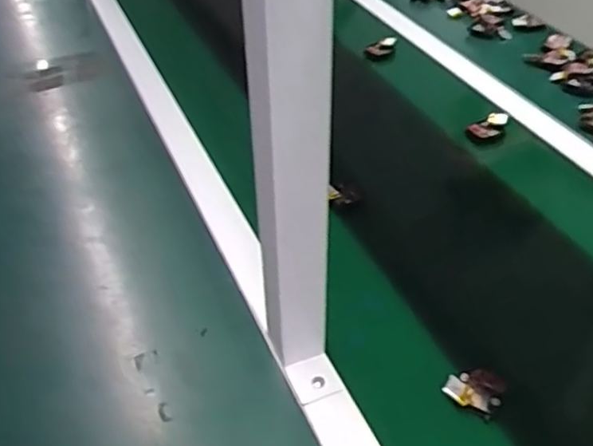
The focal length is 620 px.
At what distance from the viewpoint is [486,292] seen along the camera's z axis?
0.95 meters

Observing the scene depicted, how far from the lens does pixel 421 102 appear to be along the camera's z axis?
1.08 metres

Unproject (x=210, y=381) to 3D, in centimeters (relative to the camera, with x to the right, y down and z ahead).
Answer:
(-7.2, 13.3, 51.7)

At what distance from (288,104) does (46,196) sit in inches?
14.33

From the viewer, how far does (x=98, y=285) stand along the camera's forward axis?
60.9 cm

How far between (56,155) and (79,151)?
0.163 ft

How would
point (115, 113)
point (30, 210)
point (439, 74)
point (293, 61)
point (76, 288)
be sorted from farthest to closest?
point (439, 74) > point (115, 113) > point (30, 210) > point (76, 288) > point (293, 61)

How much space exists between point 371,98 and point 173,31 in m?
0.36

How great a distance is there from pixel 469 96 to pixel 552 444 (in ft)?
1.82

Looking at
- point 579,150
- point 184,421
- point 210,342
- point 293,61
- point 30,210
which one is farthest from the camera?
point 579,150

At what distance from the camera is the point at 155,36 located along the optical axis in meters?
1.09

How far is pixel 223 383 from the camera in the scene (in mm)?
516

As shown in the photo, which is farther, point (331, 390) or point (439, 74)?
point (439, 74)

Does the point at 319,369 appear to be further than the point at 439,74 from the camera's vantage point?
No

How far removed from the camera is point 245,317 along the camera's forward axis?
56.3 cm

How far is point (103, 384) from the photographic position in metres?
0.52

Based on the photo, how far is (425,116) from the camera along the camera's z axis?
1120mm

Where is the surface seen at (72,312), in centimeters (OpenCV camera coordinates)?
(-21.3, 8.5, 59.0)

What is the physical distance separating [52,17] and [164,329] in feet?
2.63

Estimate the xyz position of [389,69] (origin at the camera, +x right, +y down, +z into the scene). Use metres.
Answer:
(0.149, -0.247, 0.995)

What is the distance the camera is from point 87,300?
598 millimetres

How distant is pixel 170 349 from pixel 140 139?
382mm

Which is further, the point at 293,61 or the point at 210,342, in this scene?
the point at 210,342
